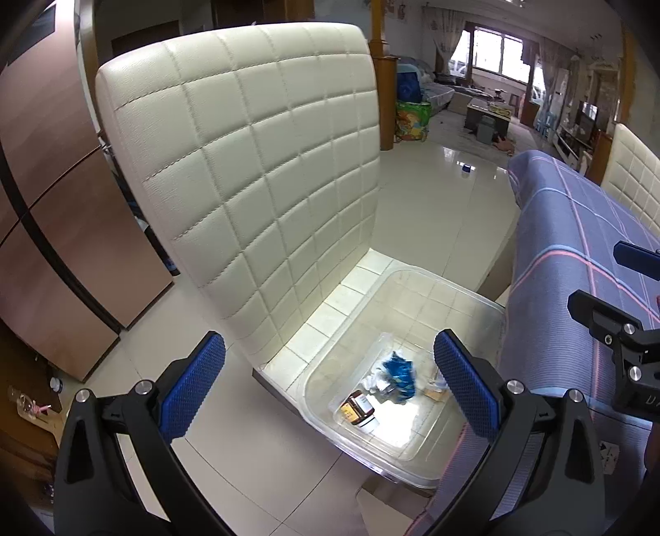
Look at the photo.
How far away from the viewer does the point at (303, 275) sit in millimetres? 425 mm
The point at (486, 412) closer than the point at (481, 239)? Reply YES or NO. YES
Between the point at (486, 412) and the point at (485, 332), what's the distance in millimetres? 342 mm
Can you see whether the point at (135, 257) or the point at (250, 452) is farther from the camera? the point at (135, 257)
So how far away from us is the point at (311, 243) in this picture in millimetres? 404 mm
